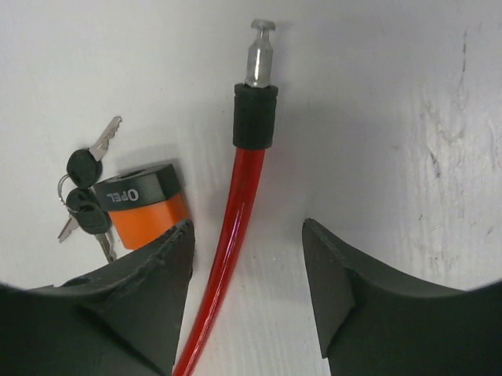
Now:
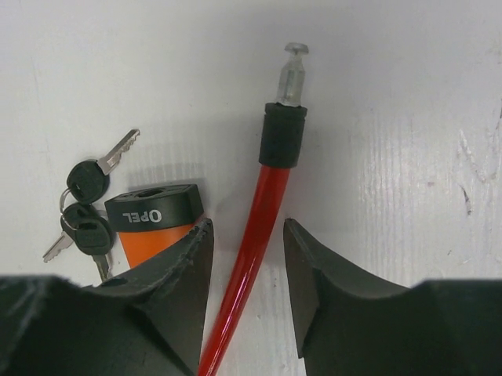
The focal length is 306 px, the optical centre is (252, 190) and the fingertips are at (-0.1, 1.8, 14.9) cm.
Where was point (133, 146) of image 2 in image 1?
[118, 132]
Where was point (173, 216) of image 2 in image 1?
[150, 194]
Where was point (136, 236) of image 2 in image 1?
[123, 215]
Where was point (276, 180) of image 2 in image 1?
[251, 161]
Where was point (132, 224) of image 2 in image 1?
[115, 203]
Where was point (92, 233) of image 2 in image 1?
[90, 214]
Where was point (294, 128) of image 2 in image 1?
[263, 109]
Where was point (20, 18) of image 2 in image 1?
[13, 23]
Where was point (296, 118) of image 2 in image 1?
[265, 99]
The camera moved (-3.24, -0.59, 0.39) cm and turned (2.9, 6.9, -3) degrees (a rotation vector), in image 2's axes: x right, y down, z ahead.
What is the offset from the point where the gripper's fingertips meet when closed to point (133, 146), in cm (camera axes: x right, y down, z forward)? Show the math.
Same point in image 1: (118, 132)
Lens distortion: small
With the camera's turn undone = (118, 132) rotated by (-2.9, -6.9, 3) degrees = (76, 137)
Parallax in x = 76 − 133 = -57 px
Pixels from centre = 76 − 252 = -176 px
Depth = (focal length × move right − pixels from centre × move ahead) ÷ parallax = (306 × (-3.24) − (-176) × 0.39) ÷ (-57) = (-991.44 − (-68.64)) ÷ (-57) = -922.8 ÷ (-57) = 16.2 cm
Right of the camera = (x − centre x) × depth ÷ focal length = (133 − 252) × 16.2 ÷ 306 = -6.3 cm
Down from the camera = (y − centre y) × depth ÷ focal length = (146 − 190) × 16.2 ÷ 306 = -2.3 cm
Offset = (right, down, depth) − fingertips = (-6.3, -2.3, 16.2) − (-0.1, 1.8, 14.9) = (-6.2, -4.1, 1.3) cm
Between the fingers? no
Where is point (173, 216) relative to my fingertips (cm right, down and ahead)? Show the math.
Same point in image 1: (150, 194)
Lens distortion: small
With the camera's turn undone = (150, 194) rotated by (-2.9, -6.9, 3) degrees = (106, 203)
Parallax in x = 106 − 173 = -67 px
Pixels from centre = 106 − 252 = -146 px
Depth = (focal length × move right − pixels from centre × move ahead) ÷ parallax = (306 × (-3.24) − (-146) × 0.39) ÷ (-67) = (-991.44 − (-56.94)) ÷ (-67) = -934.5 ÷ (-67) = 13.9 cm
Right of the camera = (x − centre x) × depth ÷ focal length = (173 − 252) × 13.9 ÷ 306 = -3.6 cm
Down from the camera = (y − centre y) × depth ÷ focal length = (216 − 190) × 13.9 ÷ 306 = 1.2 cm
Offset = (right, down, depth) − fingertips = (-3.6, 1.2, 13.9) − (-0.1, 1.8, 14.9) = (-3.5, -0.6, -1.0) cm
Between the fingers? maybe
